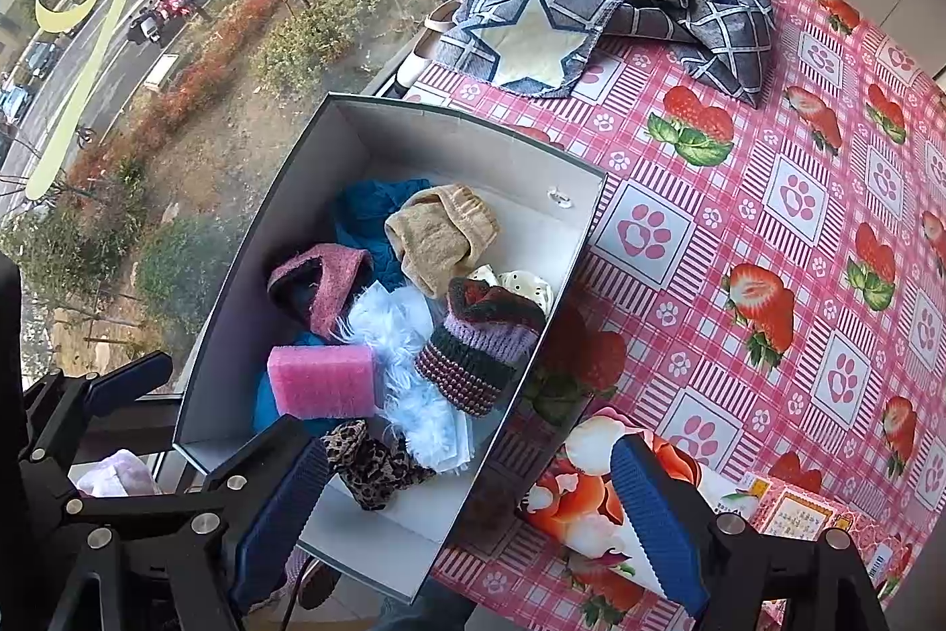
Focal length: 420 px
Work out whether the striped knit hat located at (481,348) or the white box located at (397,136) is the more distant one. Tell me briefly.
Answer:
The white box, by depth.
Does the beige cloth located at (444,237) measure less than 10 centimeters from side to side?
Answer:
yes
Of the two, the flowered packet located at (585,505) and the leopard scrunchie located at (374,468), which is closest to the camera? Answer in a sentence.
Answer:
It looks like the flowered packet is nearer.
